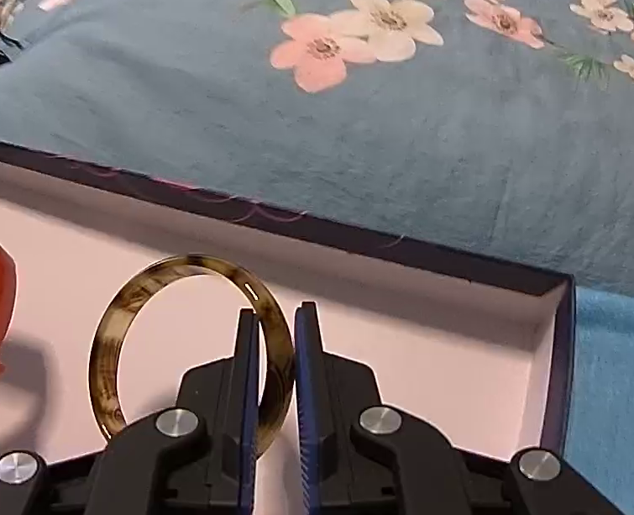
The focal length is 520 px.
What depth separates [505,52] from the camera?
39.1cm

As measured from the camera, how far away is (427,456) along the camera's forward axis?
0.075 m

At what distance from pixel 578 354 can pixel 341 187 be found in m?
0.201

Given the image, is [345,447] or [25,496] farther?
[345,447]

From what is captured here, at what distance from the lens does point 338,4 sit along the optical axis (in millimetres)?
400

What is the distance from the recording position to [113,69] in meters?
0.383

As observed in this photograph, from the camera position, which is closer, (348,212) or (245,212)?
(245,212)

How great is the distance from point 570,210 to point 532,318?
6.72 inches

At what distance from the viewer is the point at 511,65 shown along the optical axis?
377 mm

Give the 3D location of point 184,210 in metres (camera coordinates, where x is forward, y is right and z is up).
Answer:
(0.187, -0.049, 0.017)

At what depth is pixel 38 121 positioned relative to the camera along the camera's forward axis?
373 millimetres

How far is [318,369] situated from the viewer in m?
0.097

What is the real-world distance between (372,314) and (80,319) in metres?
0.109

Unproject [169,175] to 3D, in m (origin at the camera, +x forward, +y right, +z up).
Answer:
(0.351, -0.104, 0.057)

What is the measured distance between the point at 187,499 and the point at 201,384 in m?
0.028

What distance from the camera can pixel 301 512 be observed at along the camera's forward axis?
0.140 meters

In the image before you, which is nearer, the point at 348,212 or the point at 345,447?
the point at 345,447

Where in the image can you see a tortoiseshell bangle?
(191, 355)
